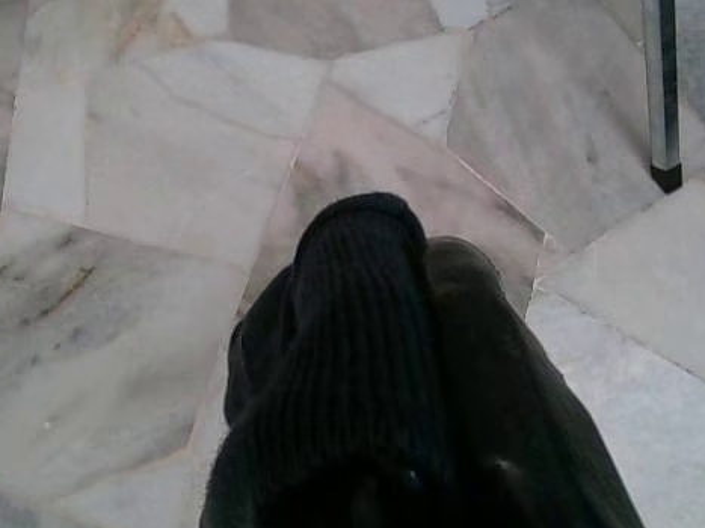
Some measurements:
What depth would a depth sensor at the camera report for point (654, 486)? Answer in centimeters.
64.4 cm
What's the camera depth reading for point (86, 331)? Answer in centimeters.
70.4 cm
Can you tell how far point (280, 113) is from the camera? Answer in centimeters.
78.3 cm
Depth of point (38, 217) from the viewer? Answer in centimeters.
75.2 cm
